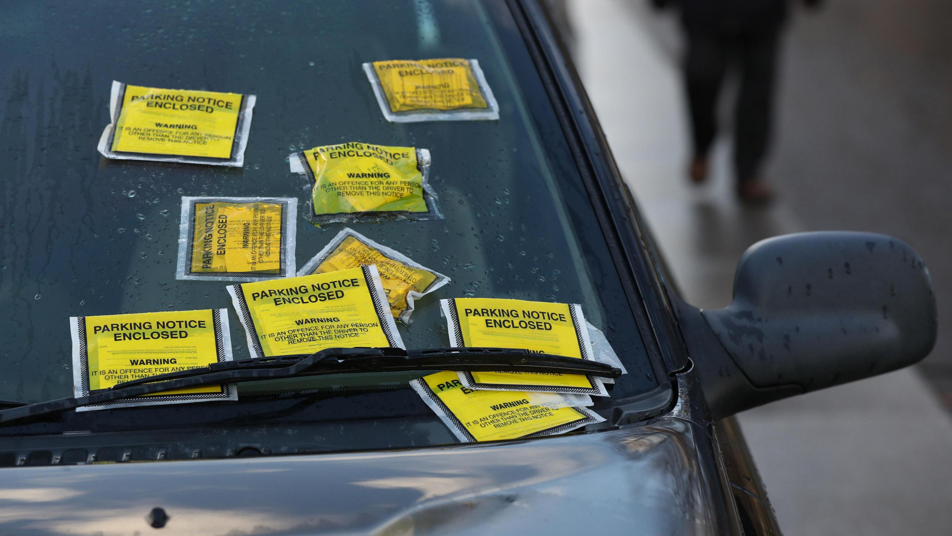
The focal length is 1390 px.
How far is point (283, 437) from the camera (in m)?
1.157
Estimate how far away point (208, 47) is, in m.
1.419
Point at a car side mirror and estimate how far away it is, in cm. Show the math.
Pixel: (812, 318)
Edge pixels: (692, 359), (928, 278)
Size in the image = sqrt((928 - 692)^2 + (359 - 278)^2) = 250 px
True size: about 24.5 cm
Distance = focal length * true size / size in the image = 1390 * 24.5 / 250 = 136.2 cm
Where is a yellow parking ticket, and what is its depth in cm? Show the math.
Pixel: (496, 411)
Edge pixels: (410, 384), (601, 420)
Size in the image = sqrt((601 - 410)^2 + (420 - 384)^2) = 194 px
True size: about 16.6 cm
Distance = focal length * true size / size in the image = 1390 * 16.6 / 194 = 118.9 cm
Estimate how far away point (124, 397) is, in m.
1.149
